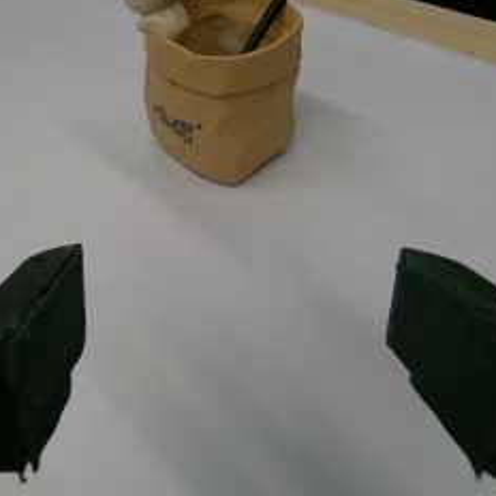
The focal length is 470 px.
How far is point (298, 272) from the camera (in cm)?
21.6
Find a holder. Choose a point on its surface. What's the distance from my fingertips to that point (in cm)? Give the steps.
Where the fingertips would meet: pixel (228, 266), depth: about 11.2 cm
Holder: pixel (225, 84), depth: about 20.6 cm
Ahead = object depth - fingertip depth = 20.6 - 11.2 = 9.4 cm
Right of the fingertips: about 0.6 cm
Down from the fingertips: about -7.5 cm
Total distance = sqrt(ahead^2 + right^2 + down^2) = sqrt(9.4^2 + 0.6^2 + (-7.5)^2) = 12.0 cm
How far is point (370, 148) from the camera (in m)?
0.263
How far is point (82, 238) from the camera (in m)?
0.243
